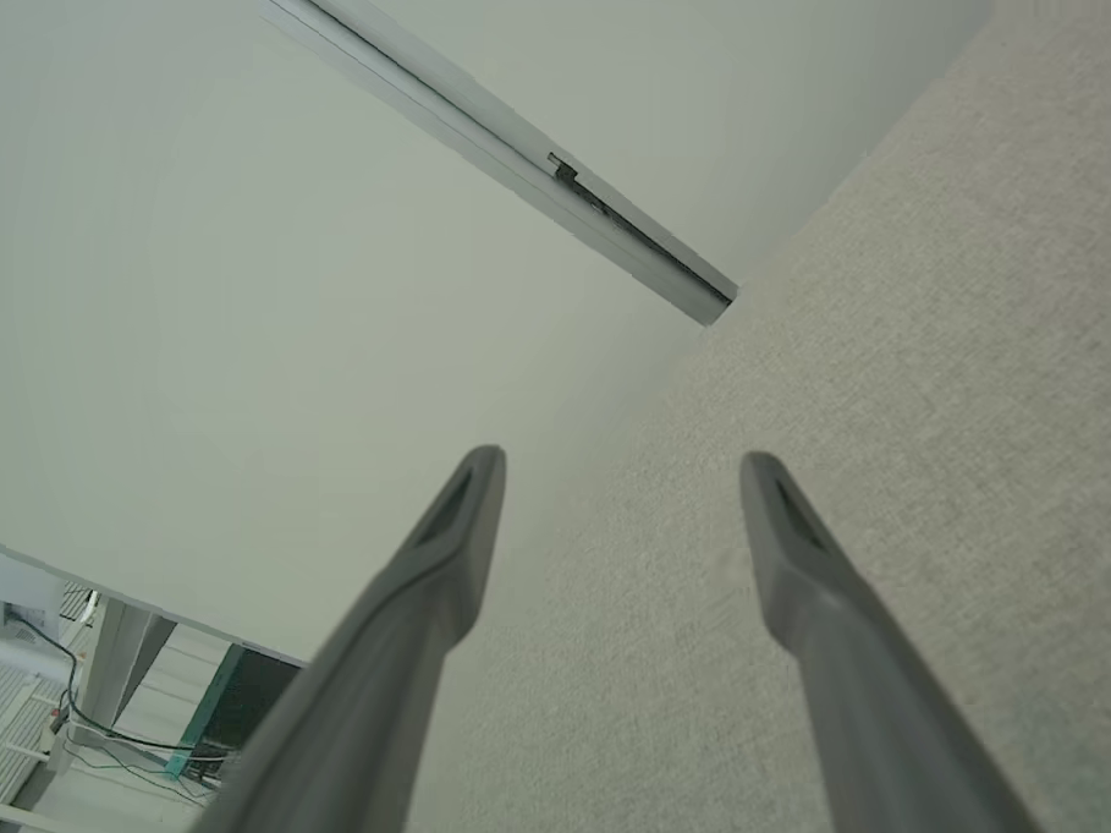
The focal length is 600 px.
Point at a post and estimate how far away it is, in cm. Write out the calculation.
Pixel: (510, 147)
Endpoints: (483, 170), (520, 117)
Size in pixels = √((520 − 483)² + (170 − 117)²) = 65 px
Physical size ≈ 6.5 cm
Depth = focal length × physical size ÷ size in pixels = 600 × 6.5 ÷ 65 = 60.0 cm
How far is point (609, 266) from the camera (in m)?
0.686
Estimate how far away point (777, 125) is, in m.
0.595
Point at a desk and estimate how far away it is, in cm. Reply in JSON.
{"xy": [1071, 427], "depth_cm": 16.0}
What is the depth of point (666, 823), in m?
0.207
